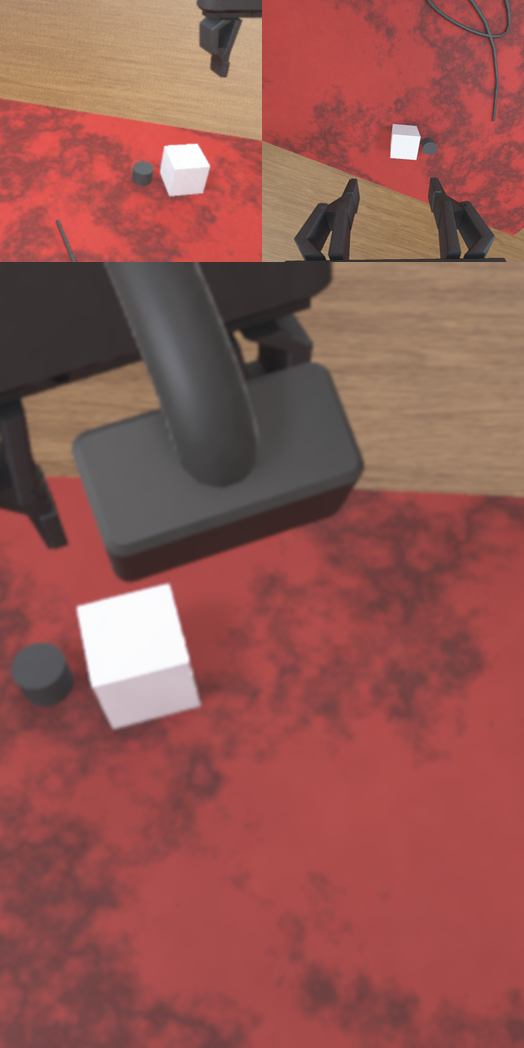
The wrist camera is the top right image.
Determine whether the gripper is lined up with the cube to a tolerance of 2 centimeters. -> no
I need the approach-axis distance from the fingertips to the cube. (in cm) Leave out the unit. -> 15.5
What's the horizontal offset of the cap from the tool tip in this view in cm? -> right 7.7
